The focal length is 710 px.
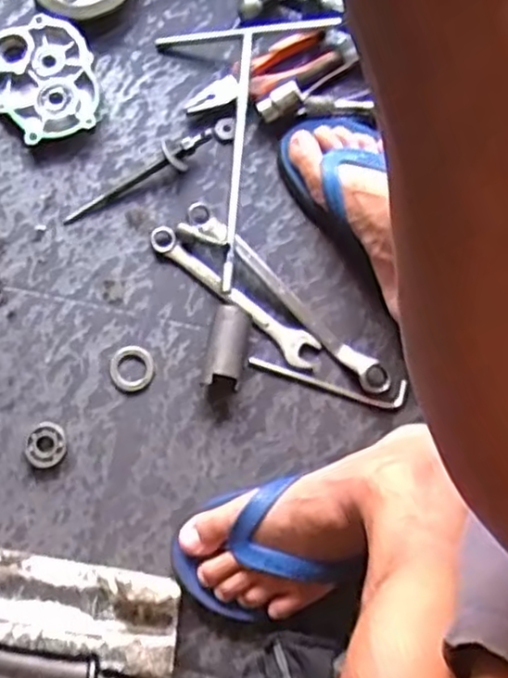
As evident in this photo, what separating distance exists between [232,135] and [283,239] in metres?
0.12

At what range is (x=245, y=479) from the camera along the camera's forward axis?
66.2 centimetres

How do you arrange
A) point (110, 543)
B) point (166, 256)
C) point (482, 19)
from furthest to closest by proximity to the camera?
point (166, 256)
point (110, 543)
point (482, 19)

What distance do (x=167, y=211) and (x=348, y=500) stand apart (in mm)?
332

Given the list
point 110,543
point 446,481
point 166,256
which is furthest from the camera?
point 166,256

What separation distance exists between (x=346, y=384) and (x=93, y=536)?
0.27m

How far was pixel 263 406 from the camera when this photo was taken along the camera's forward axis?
26.68 inches

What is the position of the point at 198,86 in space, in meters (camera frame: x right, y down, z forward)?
(-0.060, -0.273, 0.748)

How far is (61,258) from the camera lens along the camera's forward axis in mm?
688

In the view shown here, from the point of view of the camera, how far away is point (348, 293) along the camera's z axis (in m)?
0.71

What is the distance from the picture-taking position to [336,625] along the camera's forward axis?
2.038 feet

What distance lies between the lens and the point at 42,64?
719 mm

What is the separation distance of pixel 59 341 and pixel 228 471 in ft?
0.66

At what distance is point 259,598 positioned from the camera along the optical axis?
60.7cm

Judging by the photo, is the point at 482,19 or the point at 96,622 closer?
the point at 482,19

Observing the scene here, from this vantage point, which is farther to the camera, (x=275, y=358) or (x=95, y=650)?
(x=275, y=358)

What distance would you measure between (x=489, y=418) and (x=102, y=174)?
1.827 ft

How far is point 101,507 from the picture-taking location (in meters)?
0.64

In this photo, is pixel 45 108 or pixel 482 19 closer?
pixel 482 19

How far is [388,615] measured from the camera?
1.297 feet

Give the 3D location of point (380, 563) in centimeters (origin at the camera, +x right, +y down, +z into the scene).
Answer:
(7.8, 14.4, 48.9)

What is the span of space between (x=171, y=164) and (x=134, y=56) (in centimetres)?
14.5

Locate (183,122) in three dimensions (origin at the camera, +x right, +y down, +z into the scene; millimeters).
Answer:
(-76, -229, 733)
